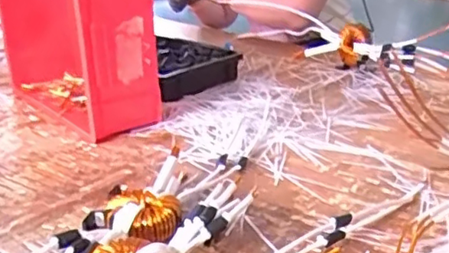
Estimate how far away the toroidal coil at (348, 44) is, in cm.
139.3
